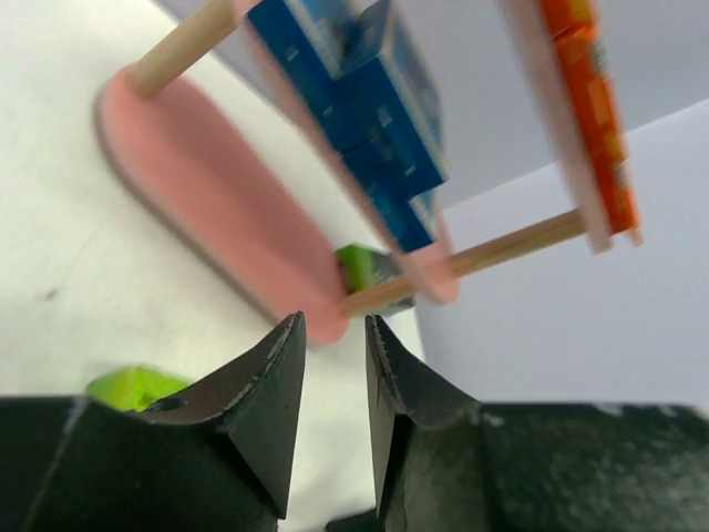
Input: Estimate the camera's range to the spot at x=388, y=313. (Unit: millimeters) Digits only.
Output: 765
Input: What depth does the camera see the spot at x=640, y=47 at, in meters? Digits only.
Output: 0.694
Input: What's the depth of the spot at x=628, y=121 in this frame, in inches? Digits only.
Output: 33.0
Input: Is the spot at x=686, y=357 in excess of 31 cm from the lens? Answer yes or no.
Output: yes
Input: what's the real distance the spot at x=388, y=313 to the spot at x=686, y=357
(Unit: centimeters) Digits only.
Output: 49.5
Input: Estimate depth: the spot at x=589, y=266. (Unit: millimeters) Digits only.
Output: 829
